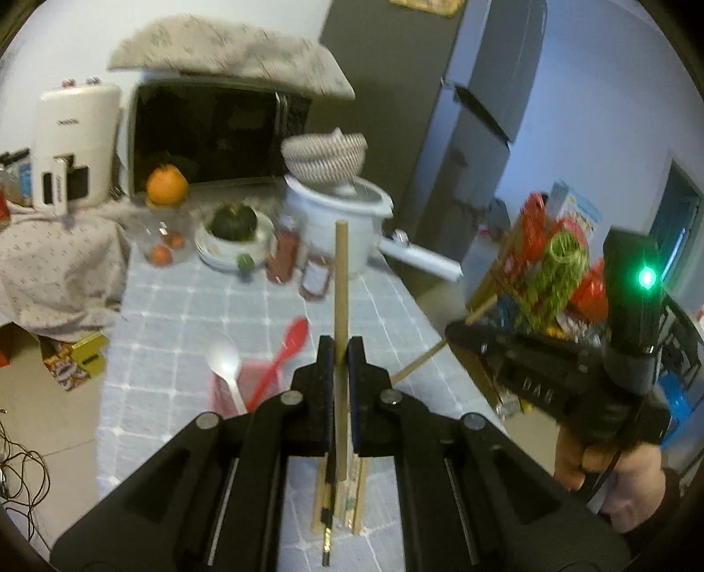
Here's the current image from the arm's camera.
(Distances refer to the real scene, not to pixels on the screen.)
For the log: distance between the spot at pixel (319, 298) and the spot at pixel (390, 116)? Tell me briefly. 54.3 cm or so.
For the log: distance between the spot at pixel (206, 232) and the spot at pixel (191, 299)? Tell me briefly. 13.6 cm or so.
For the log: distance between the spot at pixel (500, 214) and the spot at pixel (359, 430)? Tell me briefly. 288.6 cm or so.
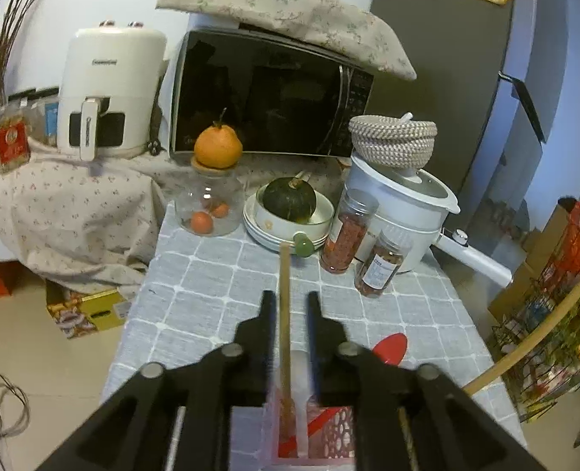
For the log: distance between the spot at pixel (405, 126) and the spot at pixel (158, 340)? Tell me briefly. 48.2 cm or so.
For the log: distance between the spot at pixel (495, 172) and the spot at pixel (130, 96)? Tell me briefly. 83.3 cm or so.
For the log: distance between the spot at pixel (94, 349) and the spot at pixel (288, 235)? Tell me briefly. 57.1 cm or so.
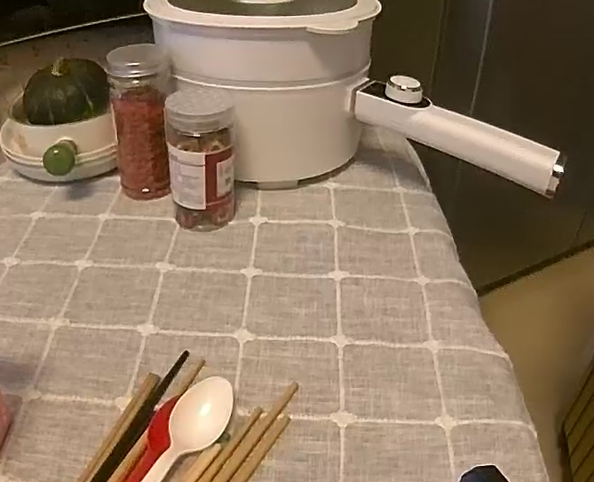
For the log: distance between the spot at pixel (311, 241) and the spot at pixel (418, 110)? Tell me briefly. 15.7 cm or so.
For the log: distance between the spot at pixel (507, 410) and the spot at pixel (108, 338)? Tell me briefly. 29.4 cm or so.
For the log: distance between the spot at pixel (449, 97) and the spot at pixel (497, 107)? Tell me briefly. 6.2 cm or so.
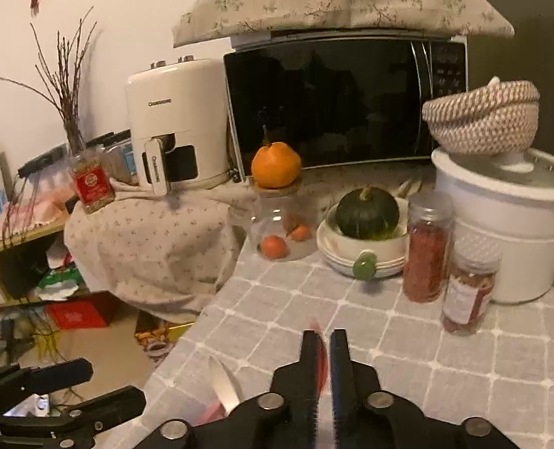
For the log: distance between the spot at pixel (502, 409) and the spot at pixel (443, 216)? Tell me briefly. 23.3 cm or so.
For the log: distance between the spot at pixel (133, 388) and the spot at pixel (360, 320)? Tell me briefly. 30.9 cm or so.
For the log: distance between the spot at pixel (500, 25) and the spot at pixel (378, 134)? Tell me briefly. 32.6 cm or so.
